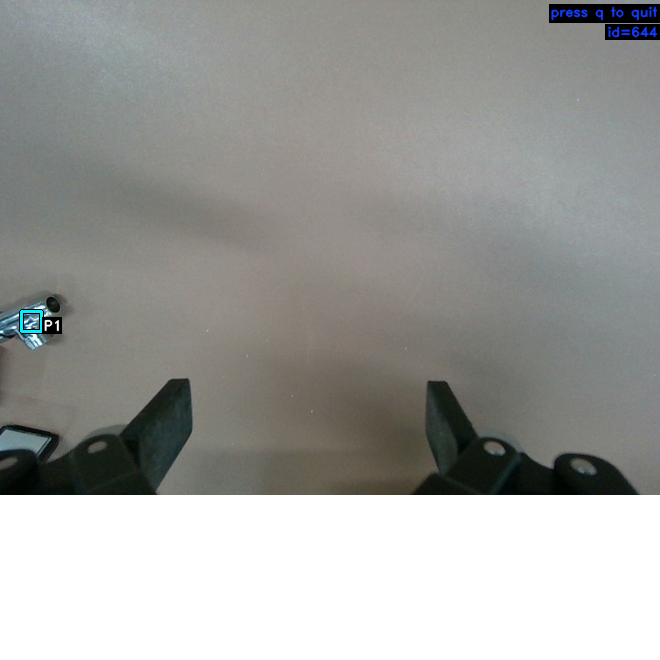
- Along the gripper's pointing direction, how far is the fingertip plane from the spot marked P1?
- around 16.1 centimetres
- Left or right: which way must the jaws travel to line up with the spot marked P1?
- left
